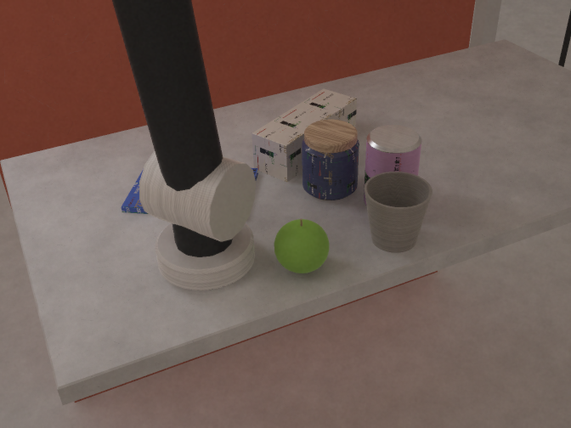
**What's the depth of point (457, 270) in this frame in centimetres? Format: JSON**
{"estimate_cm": 201.9}

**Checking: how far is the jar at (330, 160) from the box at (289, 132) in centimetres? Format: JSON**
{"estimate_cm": 11.1}

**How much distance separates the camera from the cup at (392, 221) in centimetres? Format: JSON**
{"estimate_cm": 85.1}

